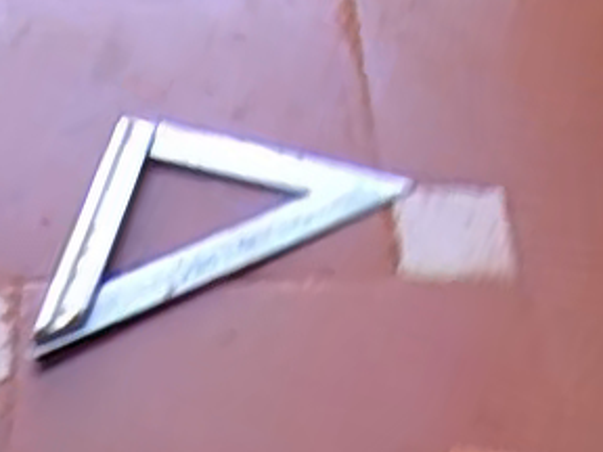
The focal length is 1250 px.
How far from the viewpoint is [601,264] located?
799 mm

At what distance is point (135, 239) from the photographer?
0.74m

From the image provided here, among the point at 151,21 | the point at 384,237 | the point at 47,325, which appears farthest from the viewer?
the point at 151,21

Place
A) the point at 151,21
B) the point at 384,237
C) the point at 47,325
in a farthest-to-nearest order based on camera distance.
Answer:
the point at 151,21, the point at 384,237, the point at 47,325

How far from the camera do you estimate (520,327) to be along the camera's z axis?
2.448 feet

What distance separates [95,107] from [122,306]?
150 mm

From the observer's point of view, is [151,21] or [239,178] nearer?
[239,178]

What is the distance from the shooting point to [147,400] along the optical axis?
2.281 ft

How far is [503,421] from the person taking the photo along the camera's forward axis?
72.3cm

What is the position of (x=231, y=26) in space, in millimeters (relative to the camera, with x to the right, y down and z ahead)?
(-50, -141, 882)

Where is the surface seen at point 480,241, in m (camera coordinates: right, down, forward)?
(0.107, 0.009, 0.770)

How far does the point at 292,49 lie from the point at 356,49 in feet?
0.15

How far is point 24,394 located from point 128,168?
16.4cm

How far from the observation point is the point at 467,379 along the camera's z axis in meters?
0.73

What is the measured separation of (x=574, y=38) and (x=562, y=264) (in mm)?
235

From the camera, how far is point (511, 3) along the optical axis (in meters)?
0.93

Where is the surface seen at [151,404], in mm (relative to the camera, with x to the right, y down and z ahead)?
(-84, 100, 694)

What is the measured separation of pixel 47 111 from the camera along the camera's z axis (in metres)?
0.80

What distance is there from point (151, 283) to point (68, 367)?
0.07 metres

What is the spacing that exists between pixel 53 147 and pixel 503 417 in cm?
32.3

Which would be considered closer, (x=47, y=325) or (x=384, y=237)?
(x=47, y=325)

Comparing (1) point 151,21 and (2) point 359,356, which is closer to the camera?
(2) point 359,356

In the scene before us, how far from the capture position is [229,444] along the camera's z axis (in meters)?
0.70
